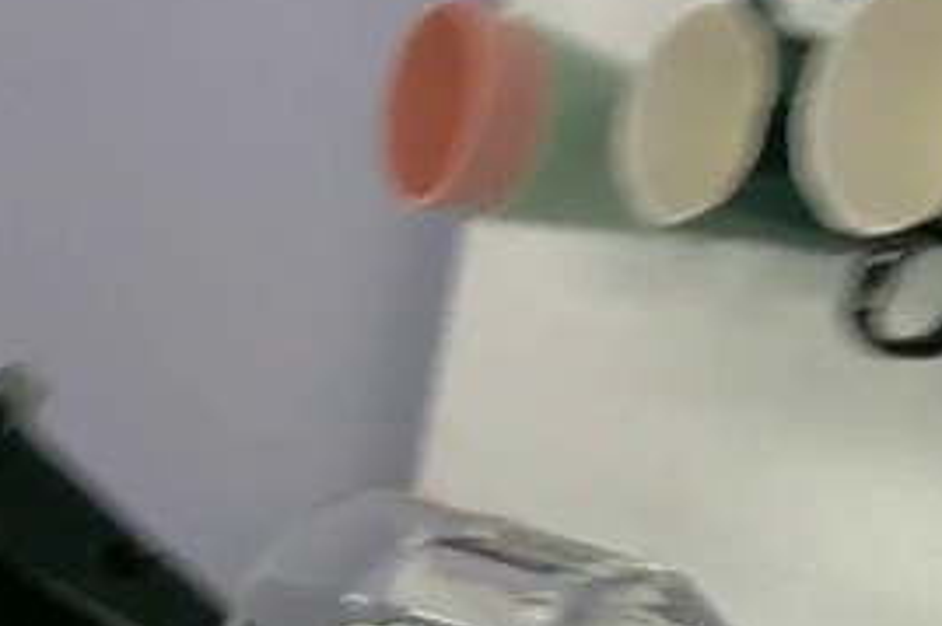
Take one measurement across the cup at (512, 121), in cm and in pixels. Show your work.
Actual span ≈ 8.2 cm
Edge pixels: (501, 219), (525, 18)
Span in the image = sqrt((525 - 501)^2 + (219 - 18)^2) = 202 px
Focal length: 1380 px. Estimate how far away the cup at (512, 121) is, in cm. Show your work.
Depth = focal length * actual span / span in the image = 1380 * 8.2 / 202 = 56.0 cm
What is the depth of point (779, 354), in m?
0.62
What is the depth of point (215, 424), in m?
0.85
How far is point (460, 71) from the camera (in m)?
0.59
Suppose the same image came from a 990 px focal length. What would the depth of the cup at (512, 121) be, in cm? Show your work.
Depth = focal length * actual span / span in the image = 990 * 8.2 / 202 = 40.2 cm
